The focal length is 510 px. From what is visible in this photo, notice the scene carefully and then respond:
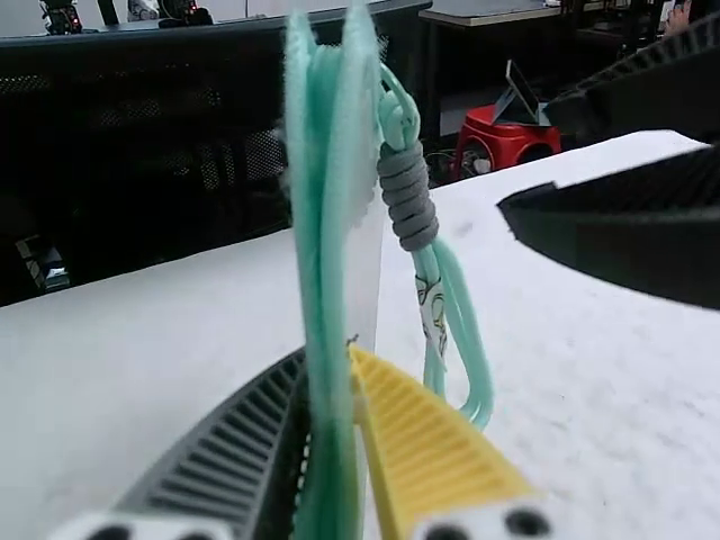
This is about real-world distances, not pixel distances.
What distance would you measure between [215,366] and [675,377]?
0.32m

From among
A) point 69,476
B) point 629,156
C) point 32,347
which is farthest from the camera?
point 629,156

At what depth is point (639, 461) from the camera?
282mm

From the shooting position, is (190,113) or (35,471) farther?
(190,113)

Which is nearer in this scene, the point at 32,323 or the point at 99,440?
the point at 99,440

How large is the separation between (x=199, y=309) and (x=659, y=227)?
41.8 centimetres

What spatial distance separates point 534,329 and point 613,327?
5.6 centimetres

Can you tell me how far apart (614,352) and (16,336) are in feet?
1.60

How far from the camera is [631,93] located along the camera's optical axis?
5.02 inches

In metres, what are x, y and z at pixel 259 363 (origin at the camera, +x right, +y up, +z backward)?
(-0.076, -0.067, -0.379)

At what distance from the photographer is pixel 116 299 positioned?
1.566ft

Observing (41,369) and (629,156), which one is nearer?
(41,369)

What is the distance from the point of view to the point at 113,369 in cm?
39.6

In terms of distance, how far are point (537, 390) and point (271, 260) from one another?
0.921 ft

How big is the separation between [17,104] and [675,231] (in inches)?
21.21

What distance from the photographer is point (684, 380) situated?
1.068 feet

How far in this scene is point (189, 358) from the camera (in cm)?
39.6

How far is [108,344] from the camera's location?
423 mm

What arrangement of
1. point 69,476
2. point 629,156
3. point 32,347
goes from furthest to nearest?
point 629,156 > point 32,347 > point 69,476

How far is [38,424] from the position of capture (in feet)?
1.17

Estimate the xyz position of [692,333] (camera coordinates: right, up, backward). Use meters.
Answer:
(0.232, -0.042, -0.357)

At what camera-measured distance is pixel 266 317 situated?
427 millimetres

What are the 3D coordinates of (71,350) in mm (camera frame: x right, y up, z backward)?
(-240, -63, -423)
